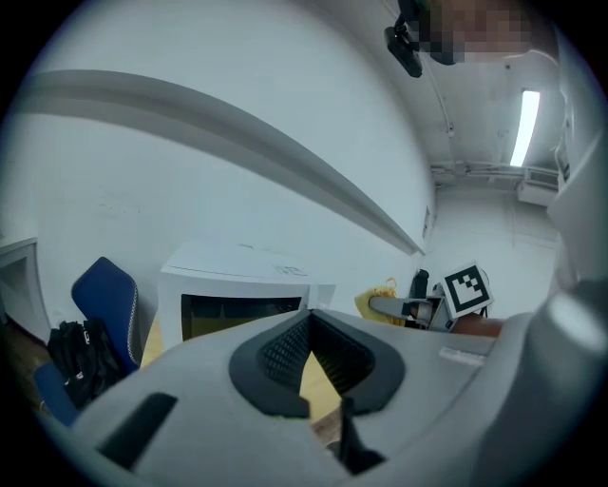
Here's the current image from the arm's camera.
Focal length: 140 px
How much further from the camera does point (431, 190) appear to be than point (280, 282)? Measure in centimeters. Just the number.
181.8
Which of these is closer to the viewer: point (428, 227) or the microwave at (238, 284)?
microwave at (238, 284)
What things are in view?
A blue chair with a black item on it, a white microwave, a yellow object, a black-and-white square marker, a ceiling light and gripper fingers.
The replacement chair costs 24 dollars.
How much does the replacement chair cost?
The replacement chair costs 24 dollars.
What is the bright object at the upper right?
A ceiling light.
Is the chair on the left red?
No, it's blue.
